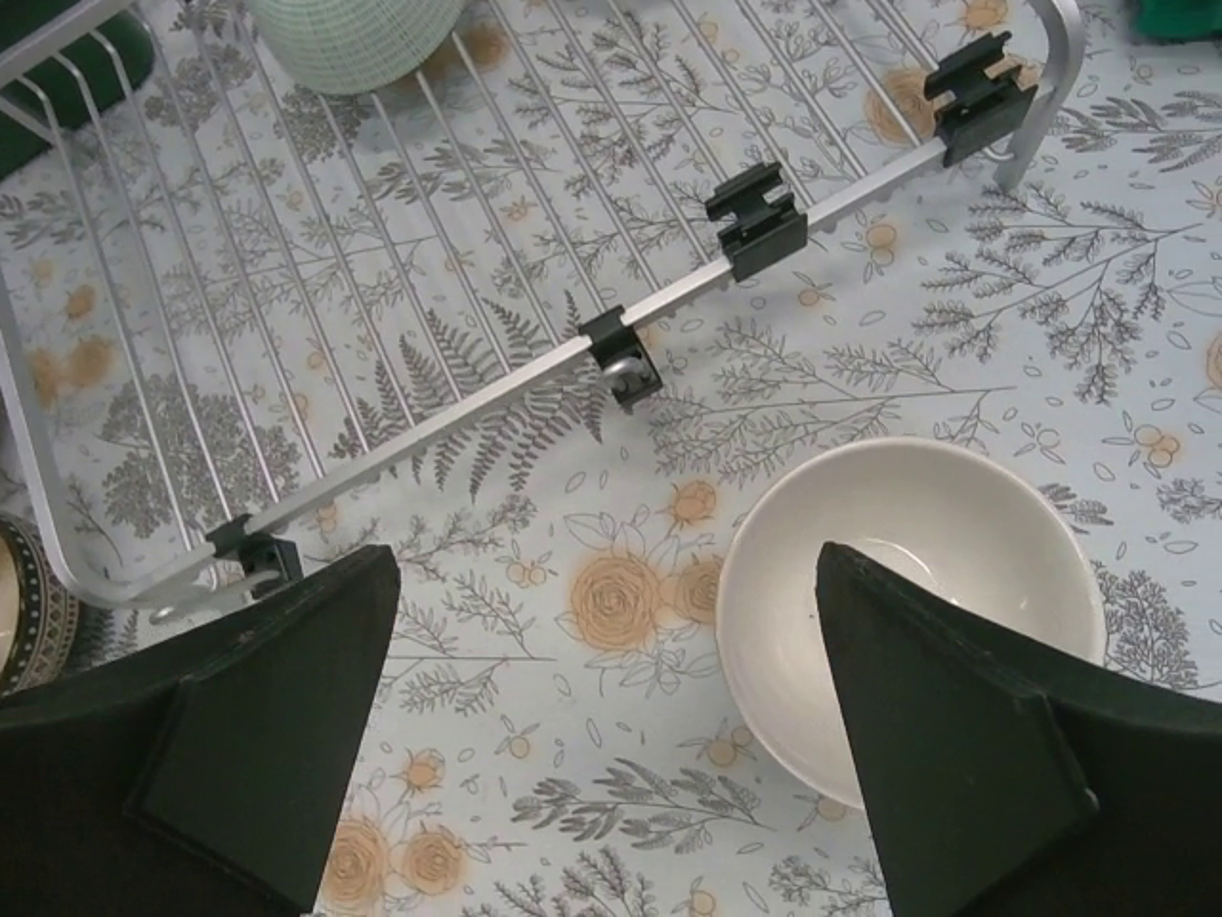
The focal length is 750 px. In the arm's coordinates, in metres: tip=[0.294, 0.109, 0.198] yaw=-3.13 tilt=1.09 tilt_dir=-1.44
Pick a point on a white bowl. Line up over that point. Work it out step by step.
White bowl: pixel (940, 514)
Going straight down, the gripper lands at: (706, 596)
Gap right in the picture ≈ 0.089 m
Gap up in the picture ≈ 0.027 m
Picture right, in the arm's axes = (cos(yaw), sin(yaw)) = (cos(-3.13), sin(-3.13)) = (-1.000, -0.012)
Picture up, in the arm's axes = (-sin(yaw), cos(yaw)) = (0.012, -1.000)
Move = gap right × picture right + gap up × picture up = 0.089 × (-1.000, -0.012) + 0.027 × (0.012, -1.000) = (-0.089, -0.028) m
Goal = tip + move = (0.294, 0.109) + (-0.089, -0.028) = (0.205, 0.081) m
Distance to move = √((-0.089)² + (-0.028)²) = 0.093 m
Lined up before the move (within 0.02 m)? 0.093 ≥ 0.02, so no
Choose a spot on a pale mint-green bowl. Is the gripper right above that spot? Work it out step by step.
Pale mint-green bowl: pixel (337, 46)
Going straight down, the gripper lands at: (706, 596)
Gap right in the picture ≈ -0.153 m
Gap up in the picture ≈ 0.243 m
Picture right, in the arm's axes = (cos(yaw), sin(yaw)) = (cos(-3.13), sin(-3.13)) = (-1.000, -0.012)
Picture up, in the arm's axes = (-sin(yaw), cos(yaw)) = (0.012, -1.000)
Move = gap right × picture right + gap up × picture up = -0.153 × (-1.000, -0.012) + 0.243 × (0.012, -1.000) = (0.156, -0.241) m
Goal = tip + move = (0.294, 0.109) + (0.156, -0.241) = (0.450, -0.132) m
Distance to move = √(0.156² + (-0.241)²) = 0.287 m
Lined up (within 0.02 m)? 0.287 ≥ 0.02, so no
